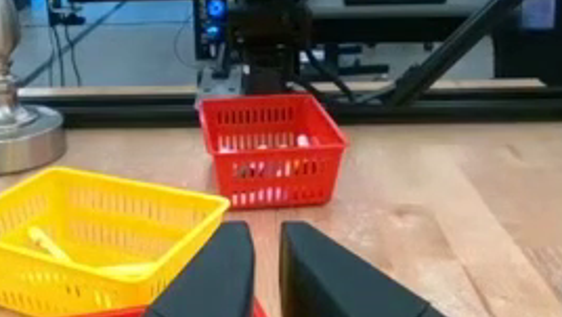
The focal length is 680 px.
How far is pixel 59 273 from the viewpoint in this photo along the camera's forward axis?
15.09 inches

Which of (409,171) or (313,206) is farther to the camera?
(409,171)

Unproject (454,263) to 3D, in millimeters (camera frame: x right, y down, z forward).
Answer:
(118, 72, 496)

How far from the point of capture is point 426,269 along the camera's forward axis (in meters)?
0.486

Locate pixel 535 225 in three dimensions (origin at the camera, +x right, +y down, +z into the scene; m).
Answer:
(0.192, 0.051, 0.550)

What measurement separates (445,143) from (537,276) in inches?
10.14

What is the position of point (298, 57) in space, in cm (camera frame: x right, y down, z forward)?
(1.8, -11.5, 77.7)

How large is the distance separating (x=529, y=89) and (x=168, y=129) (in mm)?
423

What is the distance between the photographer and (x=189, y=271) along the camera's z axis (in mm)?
85

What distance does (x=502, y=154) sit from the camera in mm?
690

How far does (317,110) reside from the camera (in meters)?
0.631

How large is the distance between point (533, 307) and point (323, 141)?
0.744ft

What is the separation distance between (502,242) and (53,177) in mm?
334

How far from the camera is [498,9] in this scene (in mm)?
758

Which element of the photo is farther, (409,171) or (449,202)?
(409,171)

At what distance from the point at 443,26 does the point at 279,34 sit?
1.506ft

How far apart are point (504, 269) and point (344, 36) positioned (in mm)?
693

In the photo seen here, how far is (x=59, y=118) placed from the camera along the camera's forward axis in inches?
27.35

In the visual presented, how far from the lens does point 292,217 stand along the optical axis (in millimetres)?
560

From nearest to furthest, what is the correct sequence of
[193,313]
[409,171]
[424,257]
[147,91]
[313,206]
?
1. [193,313]
2. [424,257]
3. [313,206]
4. [409,171]
5. [147,91]

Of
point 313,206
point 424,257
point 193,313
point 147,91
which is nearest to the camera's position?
point 193,313

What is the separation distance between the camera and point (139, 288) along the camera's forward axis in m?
0.370
